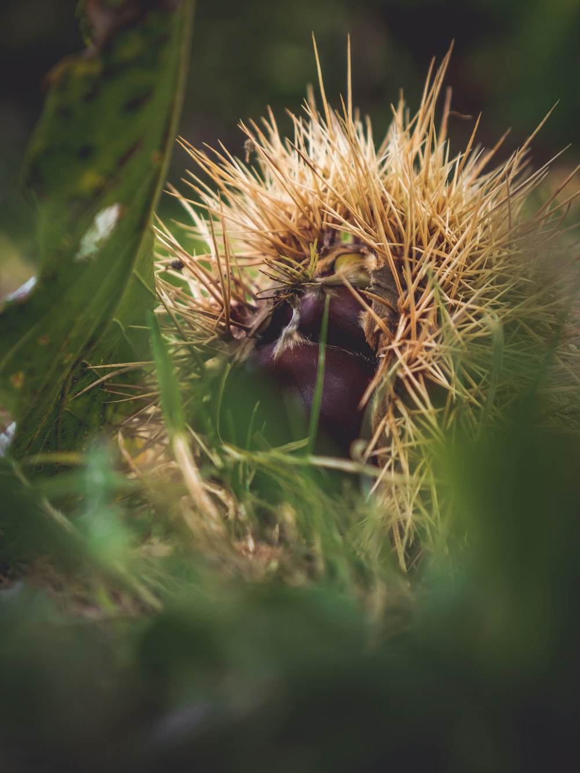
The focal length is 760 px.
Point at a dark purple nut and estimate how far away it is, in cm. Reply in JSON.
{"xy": [333, 390], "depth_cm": 14.4}
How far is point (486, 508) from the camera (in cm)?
8.8
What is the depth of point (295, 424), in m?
0.143
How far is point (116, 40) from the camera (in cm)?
11.2
